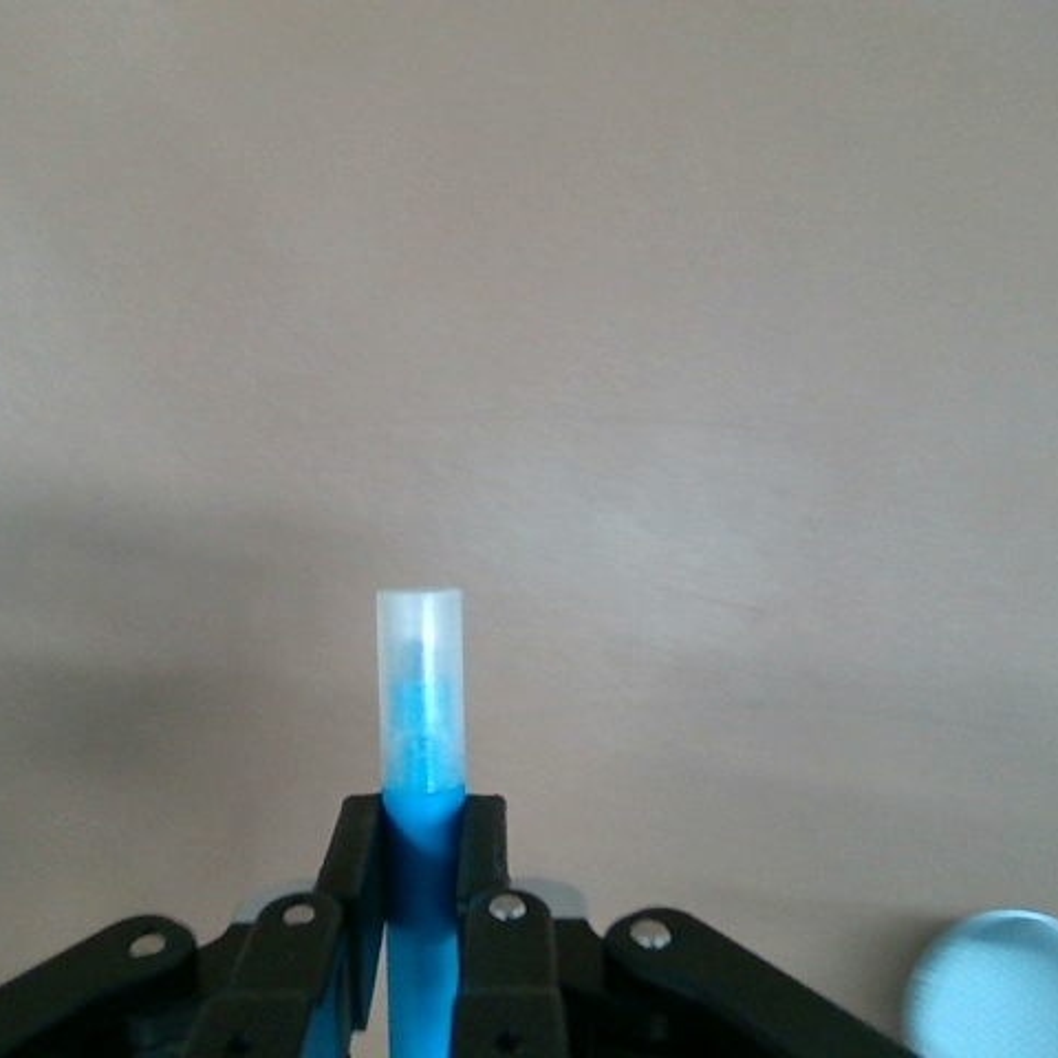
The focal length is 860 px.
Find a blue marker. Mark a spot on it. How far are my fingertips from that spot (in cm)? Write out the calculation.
Where the fingertips would meet: pixel (423, 843), depth ≈ 16.4 cm
Blue marker: pixel (417, 622), depth ≈ 14.0 cm
Forward = object depth − fingertip depth = 14.0 − 16.4 = -2.4 cm
Right of the fingertips ≈ 0.1 cm
Down from the fingertips ≈ -4.5 cm
Total distance = √(forward² + right² + down²) = √((-2.4)² + 0.1² + (-4.5)²) = 5.1 cm
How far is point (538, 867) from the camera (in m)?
0.31
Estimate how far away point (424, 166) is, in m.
0.30
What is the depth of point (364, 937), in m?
0.13
